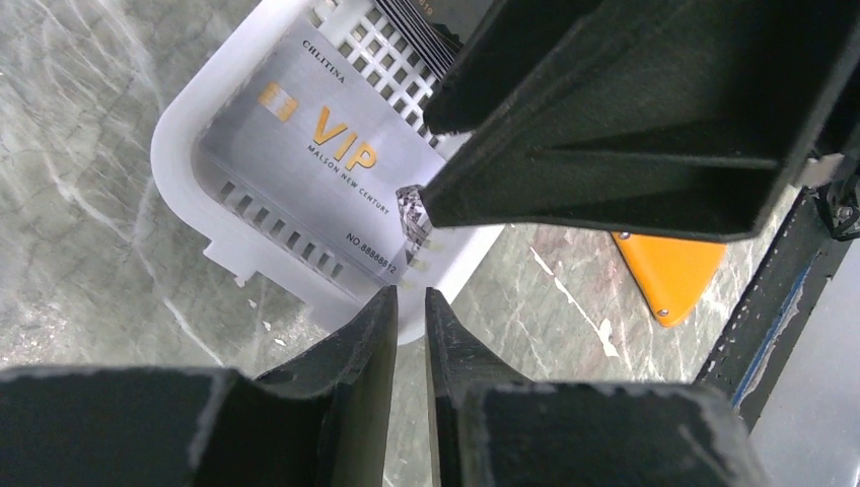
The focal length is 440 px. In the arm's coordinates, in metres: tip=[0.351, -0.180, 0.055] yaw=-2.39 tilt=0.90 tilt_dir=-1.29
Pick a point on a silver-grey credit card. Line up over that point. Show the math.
Silver-grey credit card: pixel (314, 152)
Where the gripper would land: (380, 283)
Gap right in the image ≈ -0.024 m
Gap up in the image ≈ 0.049 m
Image right, in the arm's axes = (cos(yaw), sin(yaw)) = (cos(-2.39), sin(-2.39)) = (-0.731, -0.683)
Image up, in the arm's axes = (-sin(yaw), cos(yaw)) = (0.683, -0.731)
Move = gap right * image right + gap up * image up = -0.024 * (-0.731, -0.683) + 0.049 * (0.683, -0.731) = (0.051, -0.019) m
Goal = tip + move = (0.351, -0.180) + (0.051, -0.019) = (0.402, -0.199) m
Length of the move = sqrt(0.051^2 + (-0.019)^2) = 0.054 m
Lined up before the move (within 0.02 m)? 0.054 >= 0.02, so no
